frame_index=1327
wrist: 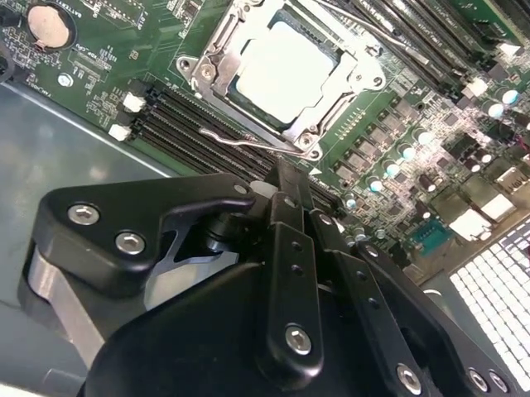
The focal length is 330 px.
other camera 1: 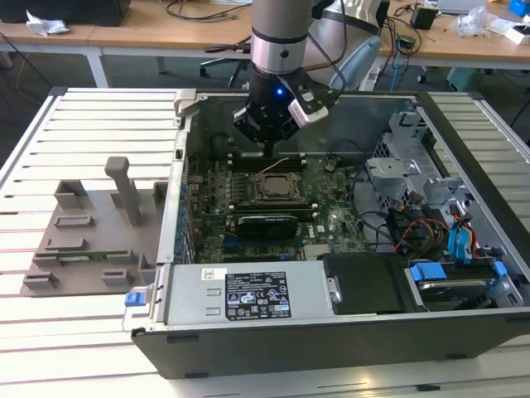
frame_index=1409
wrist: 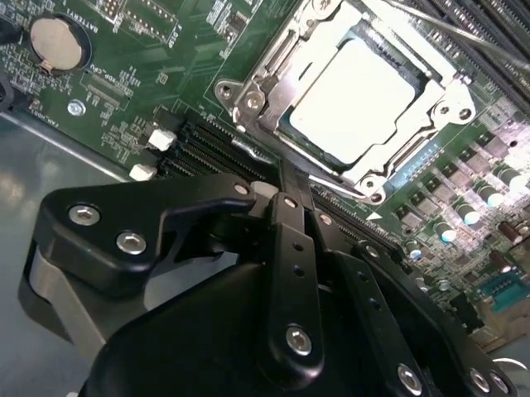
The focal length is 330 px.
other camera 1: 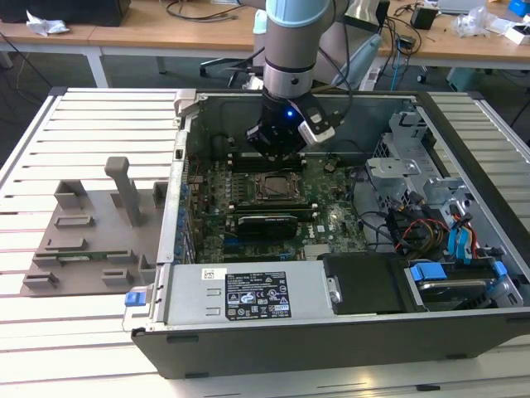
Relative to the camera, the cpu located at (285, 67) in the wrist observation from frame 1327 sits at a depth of one hundred seventy-eight millimetres.
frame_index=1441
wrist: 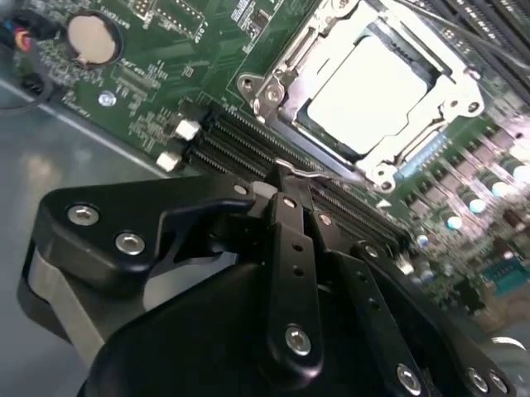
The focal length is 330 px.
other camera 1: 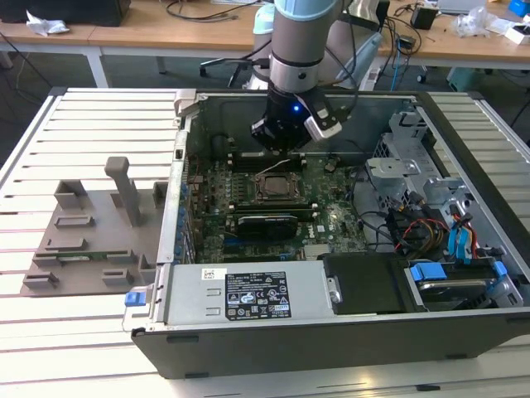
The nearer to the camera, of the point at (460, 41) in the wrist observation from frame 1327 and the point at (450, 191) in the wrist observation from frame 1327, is the point at (460, 41) in the wrist observation from frame 1327.
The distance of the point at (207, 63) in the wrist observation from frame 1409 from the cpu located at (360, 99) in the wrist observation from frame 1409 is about sixty-eight millimetres.
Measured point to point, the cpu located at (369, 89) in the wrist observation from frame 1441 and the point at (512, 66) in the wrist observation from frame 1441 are sixty-six millimetres apart.
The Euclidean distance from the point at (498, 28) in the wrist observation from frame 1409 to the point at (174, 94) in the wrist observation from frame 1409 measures one hundred thirty-eight millimetres.
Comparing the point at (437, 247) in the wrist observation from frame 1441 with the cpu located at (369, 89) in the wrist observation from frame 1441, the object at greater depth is the point at (437, 247) in the wrist observation from frame 1441.
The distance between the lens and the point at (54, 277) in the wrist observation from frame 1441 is seventy millimetres.
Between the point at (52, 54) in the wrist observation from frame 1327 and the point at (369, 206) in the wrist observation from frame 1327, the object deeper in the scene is the point at (369, 206) in the wrist observation from frame 1327.
